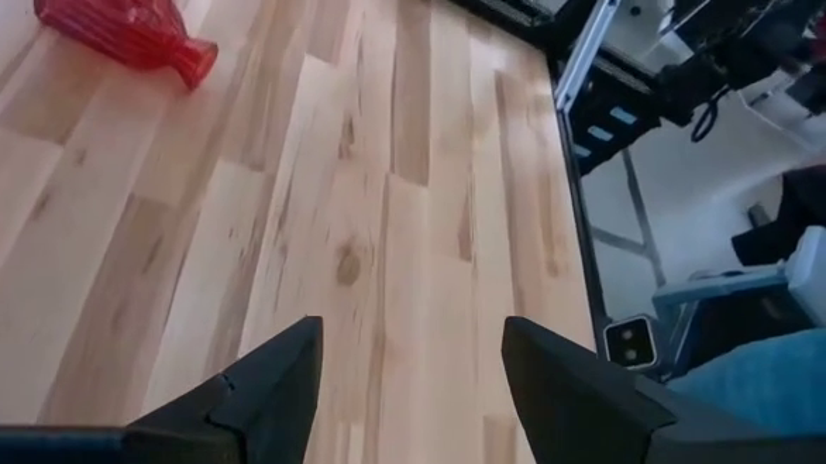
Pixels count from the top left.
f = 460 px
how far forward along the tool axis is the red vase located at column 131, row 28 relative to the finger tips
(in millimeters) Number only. 242
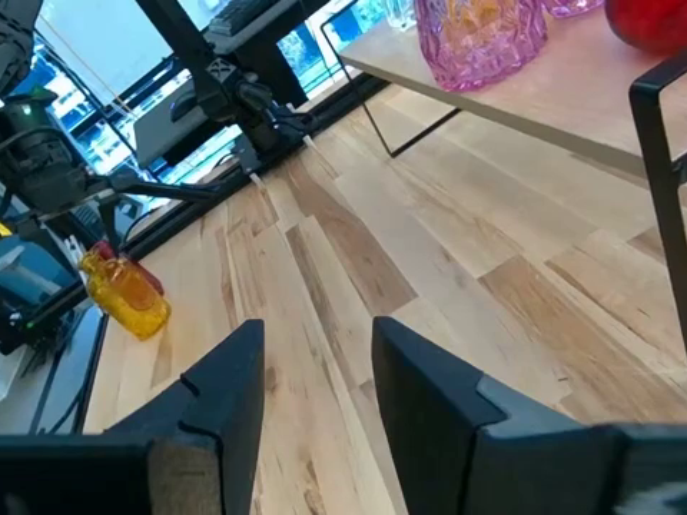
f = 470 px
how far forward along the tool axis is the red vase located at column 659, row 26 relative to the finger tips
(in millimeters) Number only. 123
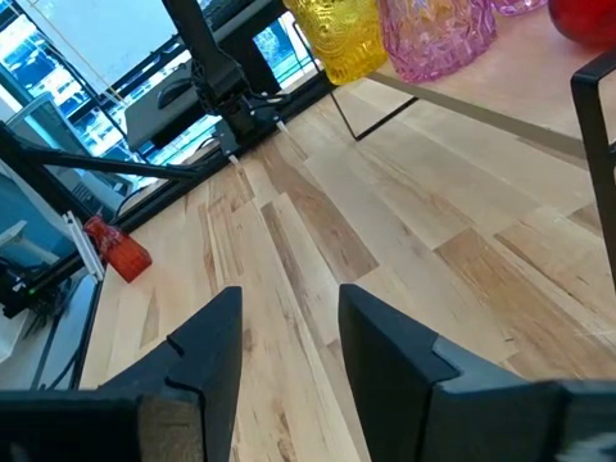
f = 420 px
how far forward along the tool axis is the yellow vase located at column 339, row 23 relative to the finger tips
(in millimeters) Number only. 286
